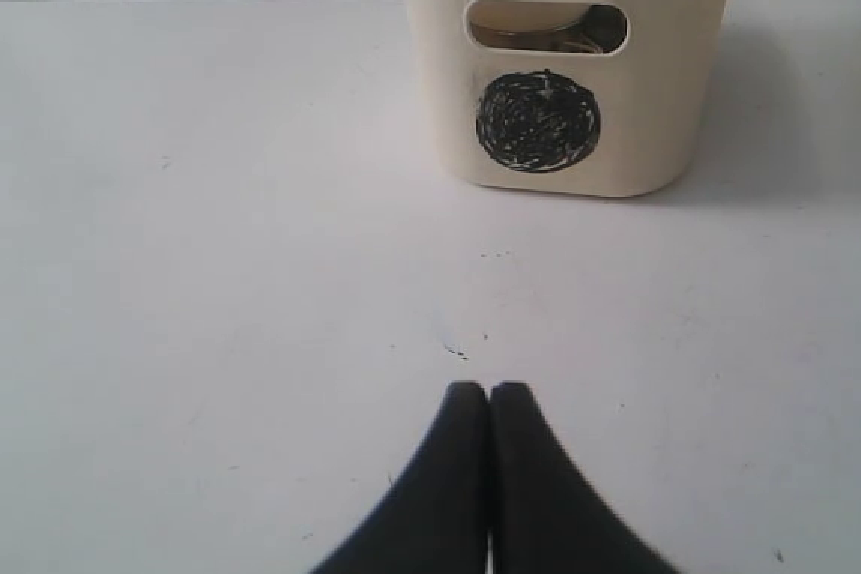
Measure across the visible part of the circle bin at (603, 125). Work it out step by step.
Actual size ~ 15.1 cm
Edge pixels: (416, 54), (712, 54)
Size in pixels = 712 - 416 = 296 px
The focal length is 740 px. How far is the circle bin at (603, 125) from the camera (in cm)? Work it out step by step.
Depth = focal length * actual size / size in pixels = 740 * 15.1 / 296 = 37.8 cm
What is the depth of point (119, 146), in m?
0.495
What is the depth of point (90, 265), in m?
0.396
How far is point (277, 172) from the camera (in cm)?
46.3
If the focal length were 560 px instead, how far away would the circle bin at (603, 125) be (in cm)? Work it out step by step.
Depth = focal length * actual size / size in pixels = 560 * 15.1 / 296 = 28.6 cm
